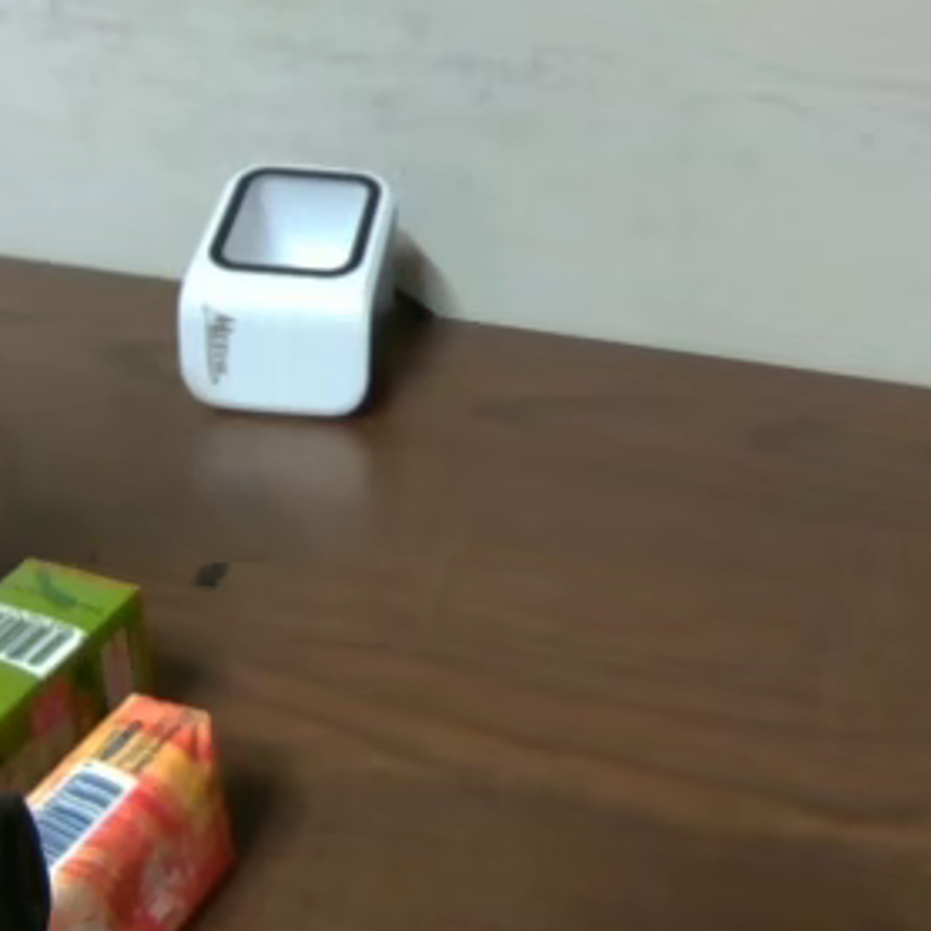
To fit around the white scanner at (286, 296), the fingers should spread 90 millimeters.
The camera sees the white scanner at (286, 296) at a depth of 484 millimeters.
